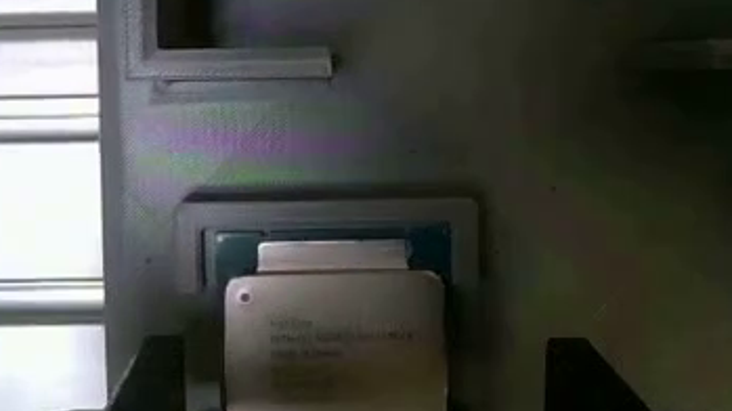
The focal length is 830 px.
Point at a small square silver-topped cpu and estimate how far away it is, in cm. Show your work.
Pixel: (334, 353)
Edge pixels: (224, 373), (444, 366)
Size in the image = sqrt((444 - 224)**2 + (373 - 366)**2) = 220 px
True size ~ 4.1 cm
Distance from the camera = focal length * true size / size in the image = 830 * 4.1 / 220 = 15.5 cm
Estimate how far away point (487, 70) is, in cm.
16.7
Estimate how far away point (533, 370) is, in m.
0.169
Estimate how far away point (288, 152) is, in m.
0.168
